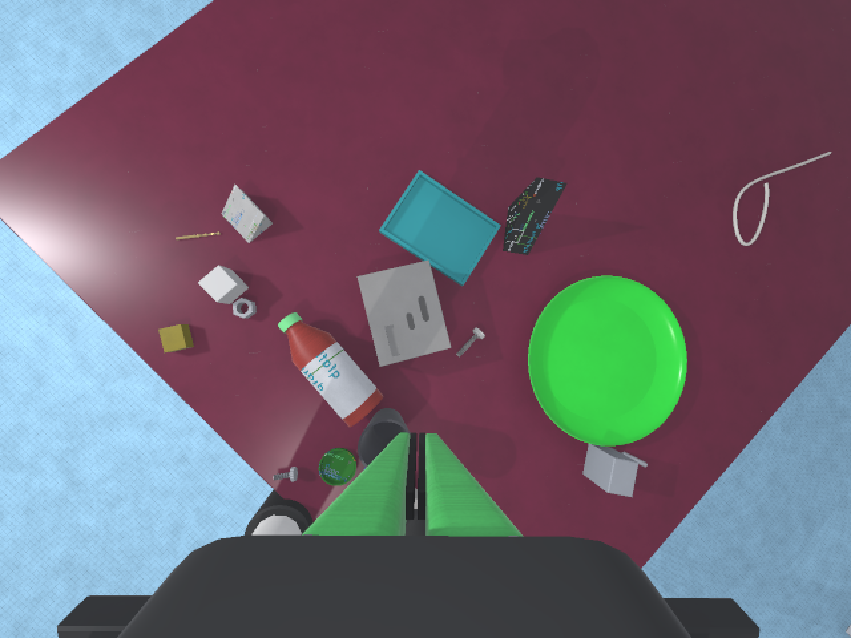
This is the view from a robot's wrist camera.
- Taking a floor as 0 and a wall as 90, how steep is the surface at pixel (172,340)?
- Roughly 0 deg.
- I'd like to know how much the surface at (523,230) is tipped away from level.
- Roughly 55 deg.
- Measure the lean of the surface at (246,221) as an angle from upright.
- Roughly 54 deg.
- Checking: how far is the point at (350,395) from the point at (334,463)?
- Roughly 129 mm.
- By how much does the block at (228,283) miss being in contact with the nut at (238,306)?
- Roughly 7 mm.
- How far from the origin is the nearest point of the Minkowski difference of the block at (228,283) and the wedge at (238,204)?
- Roughly 46 mm.
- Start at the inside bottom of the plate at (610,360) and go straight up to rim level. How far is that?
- Roughly 22 mm.
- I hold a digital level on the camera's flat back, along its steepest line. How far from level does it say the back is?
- Roughly 6 deg.
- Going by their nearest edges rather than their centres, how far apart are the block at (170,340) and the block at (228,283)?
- Roughly 61 mm.
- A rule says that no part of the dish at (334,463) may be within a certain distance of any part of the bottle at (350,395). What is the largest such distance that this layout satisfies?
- Roughly 43 mm.
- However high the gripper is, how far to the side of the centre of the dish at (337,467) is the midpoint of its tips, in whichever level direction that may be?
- Roughly 179 mm.
